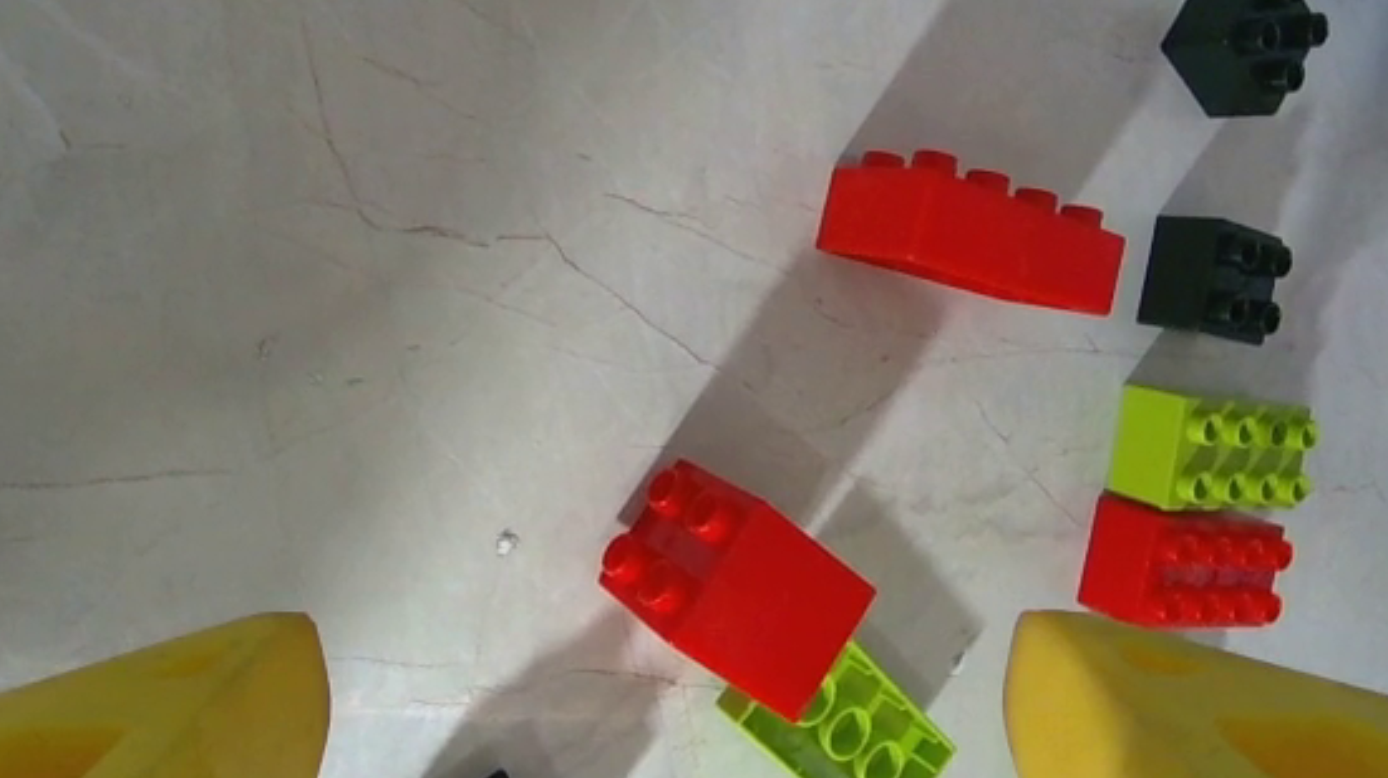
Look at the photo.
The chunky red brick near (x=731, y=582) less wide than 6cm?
yes
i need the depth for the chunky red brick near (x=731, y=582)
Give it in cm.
roughly 18.4cm
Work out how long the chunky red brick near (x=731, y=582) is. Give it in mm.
roughly 50mm
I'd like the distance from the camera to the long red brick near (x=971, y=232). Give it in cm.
roughly 20.3cm
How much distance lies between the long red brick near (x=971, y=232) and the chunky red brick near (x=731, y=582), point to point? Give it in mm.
roughly 86mm
